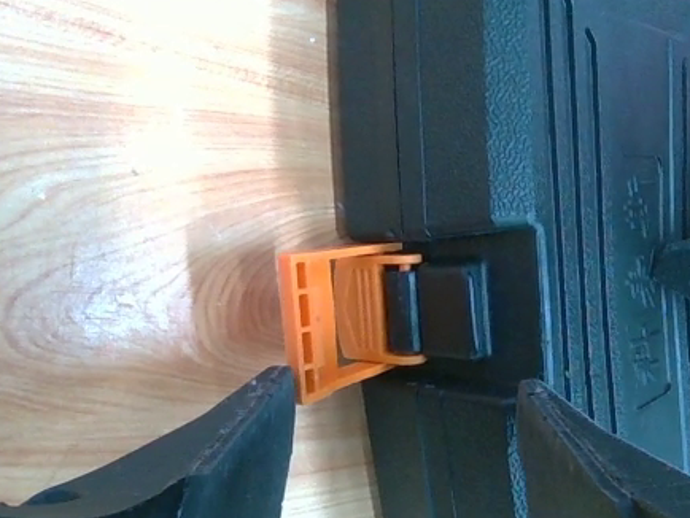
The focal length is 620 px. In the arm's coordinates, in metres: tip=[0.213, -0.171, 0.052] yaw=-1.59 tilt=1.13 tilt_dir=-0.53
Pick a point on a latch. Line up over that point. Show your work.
Latch: at (312, 323)
Where the gripper would land: (359, 384)
Error right in the picture ≈ -0.015 m
Error up in the picture ≈ 0.016 m
Picture right, in the arm's axes = (cos(yaw), sin(yaw)) = (cos(-1.59), sin(-1.59)) = (-0.019, -1.000)
Picture up, in the arm's axes = (-sin(yaw), cos(yaw)) = (1.000, -0.019)
Move = error right * picture right + error up * picture up = -0.015 * (-0.019, -1.000) + 0.016 * (1.000, -0.019) = (0.016, 0.015) m
Target = tip + move = (0.213, -0.171) + (0.016, 0.015) = (0.229, -0.156) m
Distance to move = sqrt(0.016^2 + 0.015^2) = 0.022 m
Already lined up (within 0.02 m)? 0.022 >= 0.02, so no
